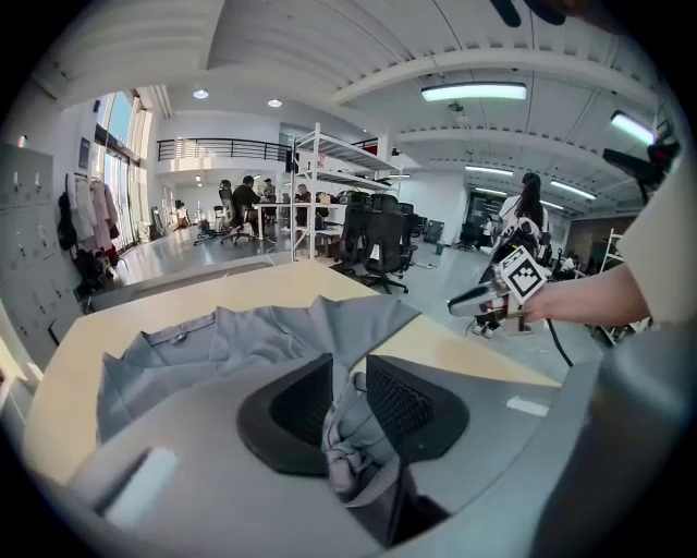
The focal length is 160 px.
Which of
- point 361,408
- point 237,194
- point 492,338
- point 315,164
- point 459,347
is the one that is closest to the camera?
point 361,408

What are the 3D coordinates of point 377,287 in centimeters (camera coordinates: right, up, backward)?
(40.5, -13.2, -210.1)

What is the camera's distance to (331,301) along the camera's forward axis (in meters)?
0.41

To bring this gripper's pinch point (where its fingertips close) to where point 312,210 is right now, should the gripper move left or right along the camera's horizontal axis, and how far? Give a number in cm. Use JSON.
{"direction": "left", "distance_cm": 42.5}

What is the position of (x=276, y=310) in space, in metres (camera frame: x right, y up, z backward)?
(-0.162, -0.077, -0.362)

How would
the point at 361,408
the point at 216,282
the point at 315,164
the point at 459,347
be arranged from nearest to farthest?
the point at 361,408 → the point at 459,347 → the point at 216,282 → the point at 315,164

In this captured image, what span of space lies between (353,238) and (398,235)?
1.769 feet

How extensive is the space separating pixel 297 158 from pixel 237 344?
2.66m

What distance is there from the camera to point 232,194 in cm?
244.7

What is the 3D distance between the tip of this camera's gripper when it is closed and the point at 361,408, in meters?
0.13

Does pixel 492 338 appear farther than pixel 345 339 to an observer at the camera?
Yes

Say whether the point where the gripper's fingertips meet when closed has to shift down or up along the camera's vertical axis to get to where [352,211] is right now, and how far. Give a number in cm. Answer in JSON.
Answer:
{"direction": "up", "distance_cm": 74.9}

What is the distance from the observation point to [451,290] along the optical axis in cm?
233.8

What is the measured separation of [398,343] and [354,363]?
109 mm

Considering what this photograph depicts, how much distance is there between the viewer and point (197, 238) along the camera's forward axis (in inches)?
124.76

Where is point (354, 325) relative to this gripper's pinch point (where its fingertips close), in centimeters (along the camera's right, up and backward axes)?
(1.0, -5.2, -24.0)

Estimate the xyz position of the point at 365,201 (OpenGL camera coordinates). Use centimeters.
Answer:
(21.5, 84.5, -172.7)

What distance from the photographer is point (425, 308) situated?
72.58 inches

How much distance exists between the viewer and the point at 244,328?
297 millimetres

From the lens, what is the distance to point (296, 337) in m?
0.29

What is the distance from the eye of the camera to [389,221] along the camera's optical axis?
4.933 ft

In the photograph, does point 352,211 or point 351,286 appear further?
point 352,211

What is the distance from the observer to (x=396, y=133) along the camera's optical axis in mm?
2953

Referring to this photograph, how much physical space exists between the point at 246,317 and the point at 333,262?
6.553 feet

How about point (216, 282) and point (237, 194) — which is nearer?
point (216, 282)

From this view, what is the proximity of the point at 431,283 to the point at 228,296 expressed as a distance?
107.53 inches

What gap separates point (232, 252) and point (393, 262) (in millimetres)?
2505
